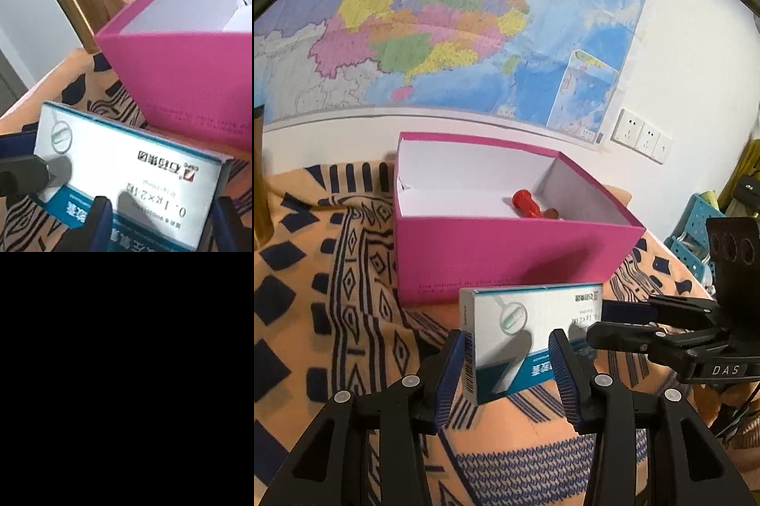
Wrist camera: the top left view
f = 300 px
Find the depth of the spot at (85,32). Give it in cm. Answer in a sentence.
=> The spot at (85,32) sits 49.0 centimetres from the camera.
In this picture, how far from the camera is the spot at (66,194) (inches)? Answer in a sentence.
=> Seen from the camera, the spot at (66,194) lies at a depth of 6.2 inches.
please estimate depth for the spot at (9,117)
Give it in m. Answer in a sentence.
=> From the viewpoint of this photo, the spot at (9,117) is 0.464 metres away.
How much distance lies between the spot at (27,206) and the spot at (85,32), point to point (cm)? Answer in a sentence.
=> A straight line from the spot at (27,206) to the spot at (85,32) would be 31.9 centimetres long.
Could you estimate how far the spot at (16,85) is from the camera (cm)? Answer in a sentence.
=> The spot at (16,85) sits 144.7 centimetres from the camera.
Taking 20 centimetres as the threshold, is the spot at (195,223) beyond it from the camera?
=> No
